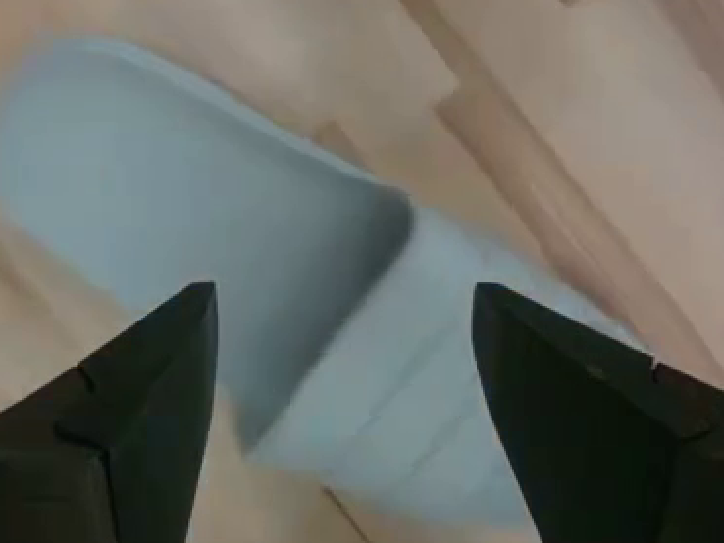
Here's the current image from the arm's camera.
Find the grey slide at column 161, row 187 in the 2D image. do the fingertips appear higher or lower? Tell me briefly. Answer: The fingertips are lower in the 2D image.
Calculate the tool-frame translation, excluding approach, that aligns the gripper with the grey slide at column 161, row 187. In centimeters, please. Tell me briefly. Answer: You'd move 6.4 cm left and 2.5 cm down.
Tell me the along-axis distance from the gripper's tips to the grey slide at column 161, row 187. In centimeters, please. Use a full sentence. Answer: The axial distance from the jaws to the grey slide at column 161, row 187 is 13.3 cm.
